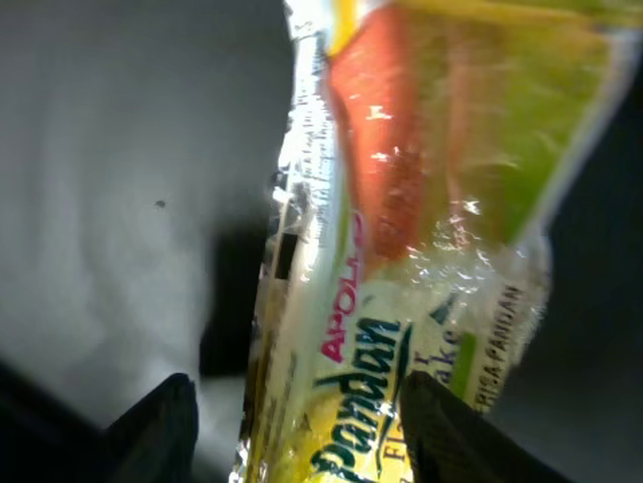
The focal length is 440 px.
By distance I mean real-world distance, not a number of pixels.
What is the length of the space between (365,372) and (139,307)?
0.05m

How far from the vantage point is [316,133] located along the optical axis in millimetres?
82

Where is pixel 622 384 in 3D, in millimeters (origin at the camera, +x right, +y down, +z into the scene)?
(71, 34, 107)

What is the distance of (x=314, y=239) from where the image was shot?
84 millimetres

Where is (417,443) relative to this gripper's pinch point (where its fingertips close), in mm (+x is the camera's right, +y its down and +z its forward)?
(25, 5, -10)

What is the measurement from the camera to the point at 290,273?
0.09 metres

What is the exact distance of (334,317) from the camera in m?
0.09

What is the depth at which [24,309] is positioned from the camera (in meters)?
0.10

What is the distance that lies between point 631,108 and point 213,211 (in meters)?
0.09

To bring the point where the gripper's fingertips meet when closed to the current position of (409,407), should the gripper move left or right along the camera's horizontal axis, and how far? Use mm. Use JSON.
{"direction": "right", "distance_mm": 25}

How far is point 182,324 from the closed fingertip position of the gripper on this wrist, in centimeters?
2.9

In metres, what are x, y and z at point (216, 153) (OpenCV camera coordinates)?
(-0.022, -0.019, 0.091)

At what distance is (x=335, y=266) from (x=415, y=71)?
3.9 centimetres

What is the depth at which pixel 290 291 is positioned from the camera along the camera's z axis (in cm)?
8.5

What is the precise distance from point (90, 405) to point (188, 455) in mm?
32

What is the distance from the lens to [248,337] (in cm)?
10.0

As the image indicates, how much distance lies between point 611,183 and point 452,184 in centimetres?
3.9

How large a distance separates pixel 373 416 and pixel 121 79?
8.8 cm

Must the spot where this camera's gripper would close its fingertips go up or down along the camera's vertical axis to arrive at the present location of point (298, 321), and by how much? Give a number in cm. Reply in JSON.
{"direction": "up", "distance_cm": 1.8}

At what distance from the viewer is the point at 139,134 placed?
3.53 inches

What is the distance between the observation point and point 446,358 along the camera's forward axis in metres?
0.09

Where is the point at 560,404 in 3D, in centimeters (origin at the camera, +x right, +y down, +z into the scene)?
(5.7, 3.9, 10.7)
